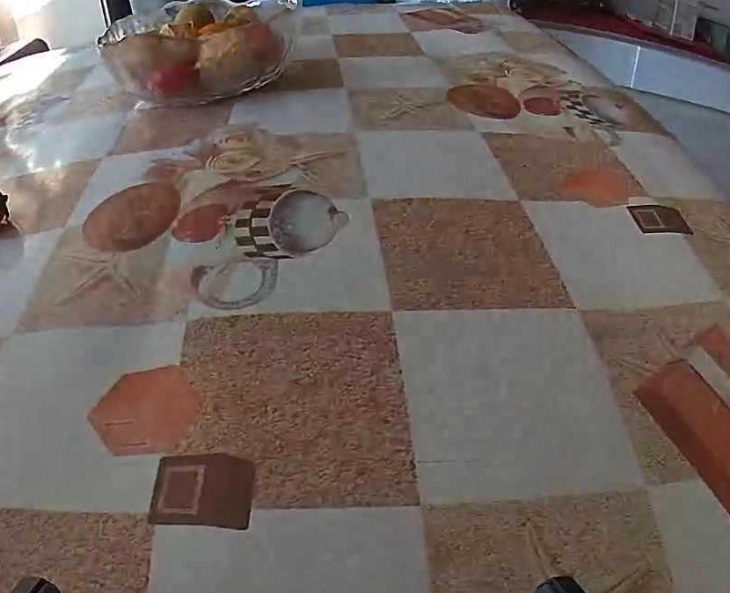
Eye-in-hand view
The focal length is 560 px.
Please report the distance between the lens and the spot at pixel (698, 478).
(A) 22.3 cm (B) 12.8 cm (C) 38.9 cm
(B)
nearer the camera? the spot at pixel (665, 154) or the spot at pixel (719, 587)
(A) the spot at pixel (665, 154) (B) the spot at pixel (719, 587)
(B)
From where this photo was taken, how far away is the spot at pixel (555, 209)?
(A) 2.1 cm (B) 10.0 cm (C) 22.0 cm (D) 4.5 cm
(C)
Which lies at the greater depth: the spot at pixel (642, 179) or the spot at pixel (580, 342)?
(A) the spot at pixel (580, 342) (B) the spot at pixel (642, 179)
(B)
What depth does the camera see the spot at pixel (0, 234) at?
(A) 21.3 cm (B) 76.9 cm (C) 40.5 cm
(A)
